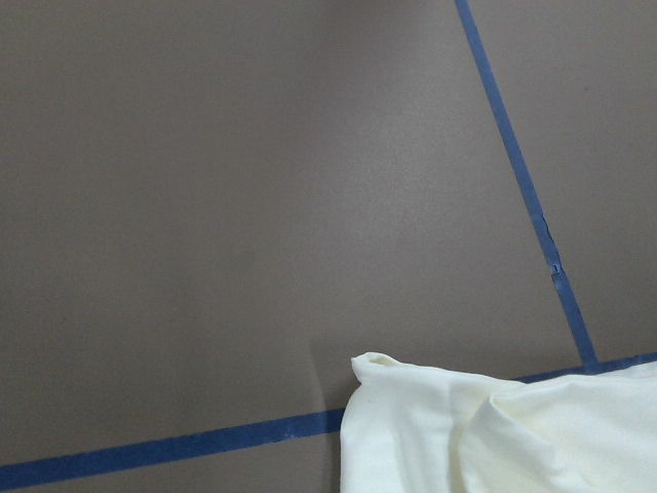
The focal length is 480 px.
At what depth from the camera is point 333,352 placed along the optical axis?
238 mm

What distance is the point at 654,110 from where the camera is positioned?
0.337 meters

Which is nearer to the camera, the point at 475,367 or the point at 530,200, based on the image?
the point at 475,367

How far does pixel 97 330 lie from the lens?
22.5 cm

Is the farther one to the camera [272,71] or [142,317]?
[272,71]

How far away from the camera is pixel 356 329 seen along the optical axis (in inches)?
9.64

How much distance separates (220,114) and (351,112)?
0.260 feet

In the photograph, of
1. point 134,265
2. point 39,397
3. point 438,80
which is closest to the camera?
point 39,397

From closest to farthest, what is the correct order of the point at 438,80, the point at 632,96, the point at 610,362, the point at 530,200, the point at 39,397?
the point at 39,397 < the point at 610,362 < the point at 530,200 < the point at 438,80 < the point at 632,96

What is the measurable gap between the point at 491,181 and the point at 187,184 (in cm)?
18.0

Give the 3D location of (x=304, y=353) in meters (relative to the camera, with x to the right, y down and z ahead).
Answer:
(-0.012, 0.052, 0.235)

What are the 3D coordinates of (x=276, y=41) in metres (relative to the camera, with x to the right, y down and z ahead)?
(-0.034, -0.133, 0.306)

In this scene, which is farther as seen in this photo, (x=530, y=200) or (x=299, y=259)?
(x=530, y=200)

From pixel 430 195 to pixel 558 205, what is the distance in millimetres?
83

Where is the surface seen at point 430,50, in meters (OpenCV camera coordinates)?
(0.069, -0.135, 0.324)

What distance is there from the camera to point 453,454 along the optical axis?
0.711 ft

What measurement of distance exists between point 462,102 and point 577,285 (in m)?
0.135

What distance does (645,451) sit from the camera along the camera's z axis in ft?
0.778

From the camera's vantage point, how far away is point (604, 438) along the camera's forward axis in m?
0.236

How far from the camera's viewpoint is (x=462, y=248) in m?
0.273

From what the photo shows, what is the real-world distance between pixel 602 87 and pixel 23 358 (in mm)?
390

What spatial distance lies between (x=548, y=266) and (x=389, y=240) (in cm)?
9.5

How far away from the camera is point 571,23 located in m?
0.357
